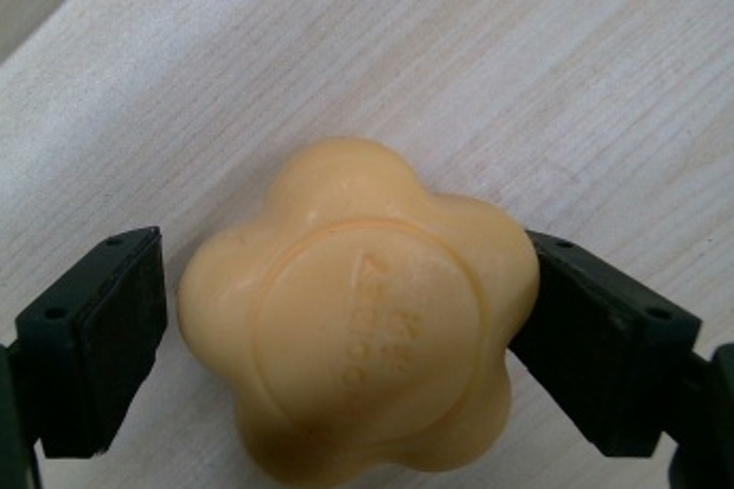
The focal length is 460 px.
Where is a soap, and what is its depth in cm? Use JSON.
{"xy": [357, 297], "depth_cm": 6.8}
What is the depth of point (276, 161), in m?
0.11
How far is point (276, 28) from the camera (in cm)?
10.4
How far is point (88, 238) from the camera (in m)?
0.11
